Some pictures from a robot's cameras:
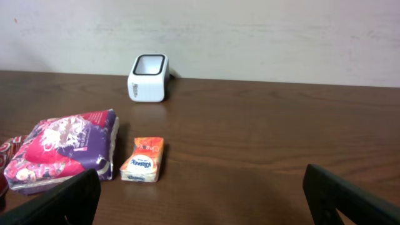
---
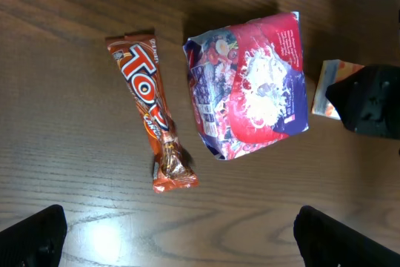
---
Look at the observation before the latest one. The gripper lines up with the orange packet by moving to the left.
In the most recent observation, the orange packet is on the left.
